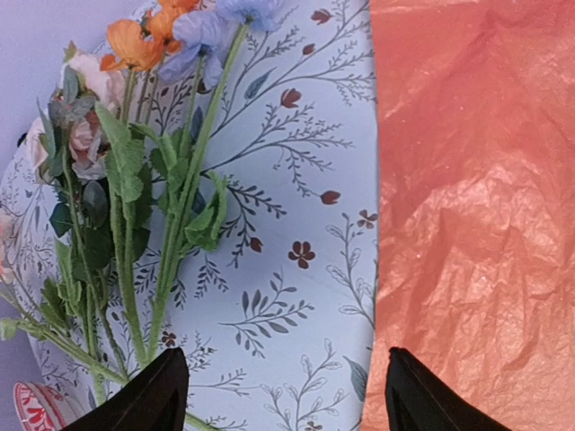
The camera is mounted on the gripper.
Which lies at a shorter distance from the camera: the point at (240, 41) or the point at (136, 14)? point at (240, 41)
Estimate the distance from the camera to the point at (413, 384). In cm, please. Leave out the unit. 6.9
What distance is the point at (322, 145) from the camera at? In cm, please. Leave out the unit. 19.1
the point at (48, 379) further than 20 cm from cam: yes
